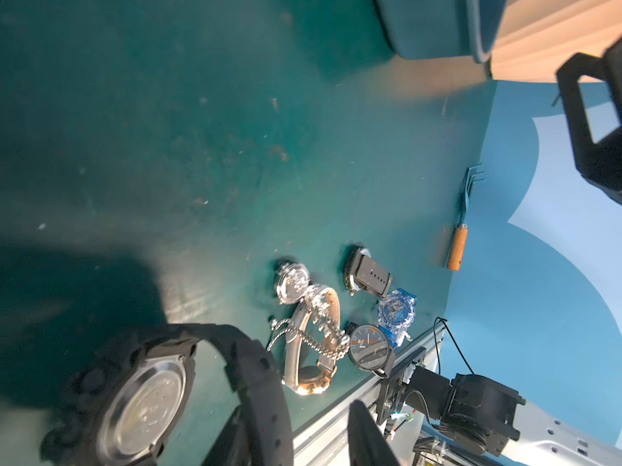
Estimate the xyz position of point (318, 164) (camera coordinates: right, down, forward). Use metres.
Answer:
(0.004, -0.042, 0.189)

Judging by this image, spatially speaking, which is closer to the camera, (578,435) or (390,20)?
(390,20)

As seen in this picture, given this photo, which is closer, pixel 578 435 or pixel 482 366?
pixel 578 435

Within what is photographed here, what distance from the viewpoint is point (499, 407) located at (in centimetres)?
38.1

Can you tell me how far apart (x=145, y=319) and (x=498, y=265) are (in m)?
0.724

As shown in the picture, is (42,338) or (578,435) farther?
(578,435)

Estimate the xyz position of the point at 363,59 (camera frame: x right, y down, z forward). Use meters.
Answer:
(0.037, -0.115, 0.206)

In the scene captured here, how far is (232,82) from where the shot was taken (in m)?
0.128

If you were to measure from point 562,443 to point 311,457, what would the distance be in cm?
31.1

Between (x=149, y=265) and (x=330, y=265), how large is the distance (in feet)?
0.466

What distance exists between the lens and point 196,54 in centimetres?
11.3

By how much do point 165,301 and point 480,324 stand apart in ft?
2.388

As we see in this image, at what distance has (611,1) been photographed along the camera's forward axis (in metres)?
0.385

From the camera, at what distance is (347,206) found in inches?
9.04

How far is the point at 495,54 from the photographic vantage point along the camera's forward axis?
489 mm

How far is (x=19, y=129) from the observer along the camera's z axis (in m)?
0.077

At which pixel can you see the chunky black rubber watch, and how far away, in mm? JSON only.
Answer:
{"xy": [140, 407], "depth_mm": 91}

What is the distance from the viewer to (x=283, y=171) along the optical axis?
0.164 metres
